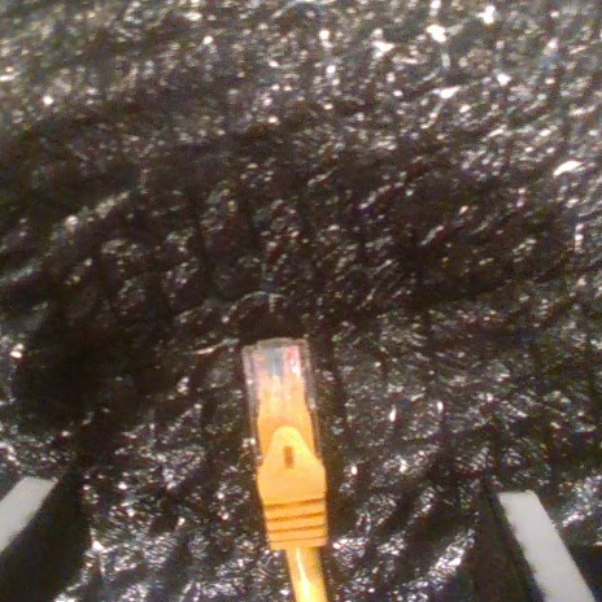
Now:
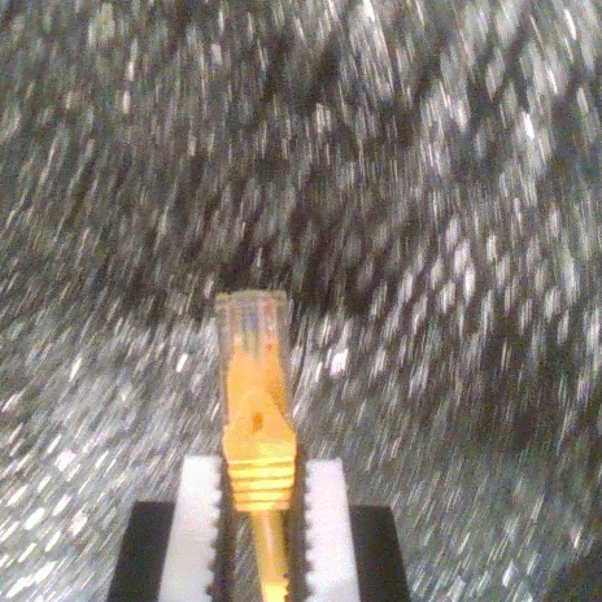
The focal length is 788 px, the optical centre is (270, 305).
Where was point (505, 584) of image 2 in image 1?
out of view
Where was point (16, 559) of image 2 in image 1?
out of view
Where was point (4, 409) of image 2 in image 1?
out of view
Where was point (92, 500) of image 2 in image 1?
out of view
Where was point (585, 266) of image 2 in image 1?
out of view
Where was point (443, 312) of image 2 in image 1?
out of view
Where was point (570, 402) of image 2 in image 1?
out of view
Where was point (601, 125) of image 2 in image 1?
out of view
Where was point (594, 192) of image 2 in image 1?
out of view
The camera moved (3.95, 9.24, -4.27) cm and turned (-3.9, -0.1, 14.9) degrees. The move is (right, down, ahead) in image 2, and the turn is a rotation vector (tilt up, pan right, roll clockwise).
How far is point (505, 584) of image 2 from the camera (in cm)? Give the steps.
Match in image 1: out of view, so can't triangulate
Estimated depth ~ 26.7 cm
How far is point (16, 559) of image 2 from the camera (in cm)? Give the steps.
Match in image 1: out of view, so can't triangulate
Estimated depth ~ 23.7 cm
